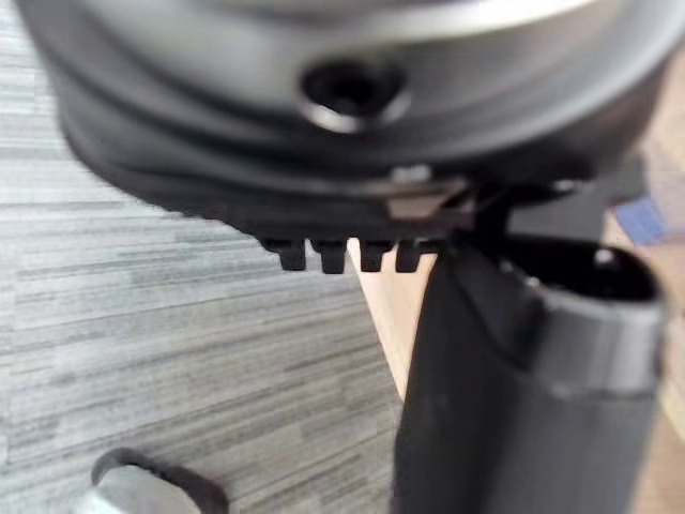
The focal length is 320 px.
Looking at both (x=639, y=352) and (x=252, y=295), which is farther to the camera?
(x=252, y=295)

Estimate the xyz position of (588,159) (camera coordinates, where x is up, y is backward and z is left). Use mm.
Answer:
(19, -50, -36)

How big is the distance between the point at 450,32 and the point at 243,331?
609mm

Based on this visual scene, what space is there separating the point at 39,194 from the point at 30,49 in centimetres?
40.1

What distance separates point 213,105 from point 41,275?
672mm

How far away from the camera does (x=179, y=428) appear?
0.495 metres

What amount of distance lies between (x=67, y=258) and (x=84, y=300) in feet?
0.266

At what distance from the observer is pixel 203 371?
0.541 meters

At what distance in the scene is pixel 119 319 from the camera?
52.6cm

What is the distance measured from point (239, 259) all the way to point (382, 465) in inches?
18.93

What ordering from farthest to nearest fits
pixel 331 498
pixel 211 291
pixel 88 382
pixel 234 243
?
pixel 234 243, pixel 211 291, pixel 331 498, pixel 88 382

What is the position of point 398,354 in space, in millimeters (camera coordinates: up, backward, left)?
(-159, -655, -88)

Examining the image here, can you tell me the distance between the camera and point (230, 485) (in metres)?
0.489

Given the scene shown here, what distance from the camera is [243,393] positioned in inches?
21.60

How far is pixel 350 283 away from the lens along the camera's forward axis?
2.375 ft

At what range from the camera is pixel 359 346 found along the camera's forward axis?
2.189 ft

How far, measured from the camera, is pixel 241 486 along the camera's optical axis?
0.493 metres

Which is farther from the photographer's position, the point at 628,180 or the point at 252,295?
the point at 252,295

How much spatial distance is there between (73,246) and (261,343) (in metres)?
0.358

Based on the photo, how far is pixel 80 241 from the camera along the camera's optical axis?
55.0 centimetres

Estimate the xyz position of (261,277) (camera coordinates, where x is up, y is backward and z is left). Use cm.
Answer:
(0.0, -64.9, 19.3)

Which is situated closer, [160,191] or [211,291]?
[160,191]

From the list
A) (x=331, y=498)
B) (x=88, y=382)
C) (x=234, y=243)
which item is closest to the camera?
(x=88, y=382)
